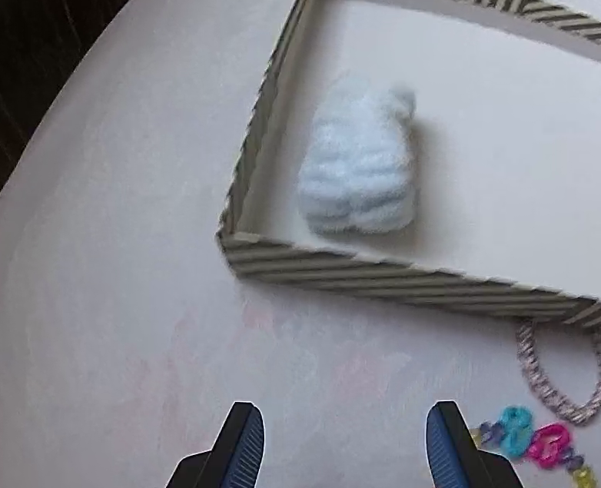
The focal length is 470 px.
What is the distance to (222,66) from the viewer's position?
0.267 m

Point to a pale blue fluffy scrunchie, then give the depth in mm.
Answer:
(358, 169), 198 mm

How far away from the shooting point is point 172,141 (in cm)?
23.9

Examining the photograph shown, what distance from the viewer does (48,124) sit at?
0.795 feet

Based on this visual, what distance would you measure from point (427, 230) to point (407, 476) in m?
0.112

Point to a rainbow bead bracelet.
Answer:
(545,450)

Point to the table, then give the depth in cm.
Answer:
(77,315), 19.3 cm

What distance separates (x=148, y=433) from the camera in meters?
0.171

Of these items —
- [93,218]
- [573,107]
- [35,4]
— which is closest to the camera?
[93,218]

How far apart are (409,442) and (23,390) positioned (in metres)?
0.167

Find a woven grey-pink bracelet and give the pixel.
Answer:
(564,383)

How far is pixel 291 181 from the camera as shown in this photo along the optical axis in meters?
0.224

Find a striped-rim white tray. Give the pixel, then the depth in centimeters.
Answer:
(423, 298), 19.3 centimeters

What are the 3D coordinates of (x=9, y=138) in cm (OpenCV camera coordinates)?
(-25.4, -9.6, 34.8)

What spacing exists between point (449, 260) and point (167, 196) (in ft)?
0.449

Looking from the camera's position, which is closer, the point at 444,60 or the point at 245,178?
the point at 245,178

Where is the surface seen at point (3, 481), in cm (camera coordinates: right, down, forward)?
(-13.2, 9.7, 15.5)

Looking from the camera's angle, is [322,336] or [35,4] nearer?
[322,336]

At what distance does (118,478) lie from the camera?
162 mm

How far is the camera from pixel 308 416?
17.7 centimetres

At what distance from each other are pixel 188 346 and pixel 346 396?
6.8 centimetres

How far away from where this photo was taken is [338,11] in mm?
294
